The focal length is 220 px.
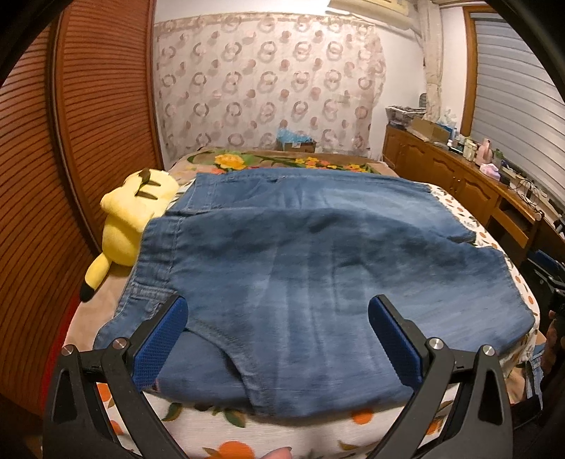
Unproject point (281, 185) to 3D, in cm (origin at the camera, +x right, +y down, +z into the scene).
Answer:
(0.8, -9.4, 39.0)

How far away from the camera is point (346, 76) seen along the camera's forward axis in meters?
1.57

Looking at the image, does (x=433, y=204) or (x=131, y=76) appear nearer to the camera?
(x=433, y=204)

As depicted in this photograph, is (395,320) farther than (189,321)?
No

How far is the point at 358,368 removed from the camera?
14.1 cm

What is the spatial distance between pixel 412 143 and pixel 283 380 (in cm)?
210.3

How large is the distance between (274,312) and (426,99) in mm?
2378

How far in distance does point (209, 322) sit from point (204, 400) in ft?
0.23

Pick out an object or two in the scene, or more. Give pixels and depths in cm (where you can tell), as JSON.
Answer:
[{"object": "yellow plush toy", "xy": [132, 215], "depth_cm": 47.3}, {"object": "bed", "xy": [317, 428]}, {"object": "pants", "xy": [317, 268], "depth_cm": 21.6}]

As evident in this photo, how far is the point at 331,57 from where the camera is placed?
57.85 inches

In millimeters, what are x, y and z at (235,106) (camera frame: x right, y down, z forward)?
(-391, -1214, 1740)

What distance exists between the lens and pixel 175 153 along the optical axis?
1961 millimetres

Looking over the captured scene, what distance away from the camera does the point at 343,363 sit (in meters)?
0.14

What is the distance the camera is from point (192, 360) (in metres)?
0.15

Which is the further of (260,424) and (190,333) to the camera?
(190,333)

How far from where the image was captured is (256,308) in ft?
0.60

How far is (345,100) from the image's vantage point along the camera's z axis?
5.672ft

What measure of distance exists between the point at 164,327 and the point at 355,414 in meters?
0.15
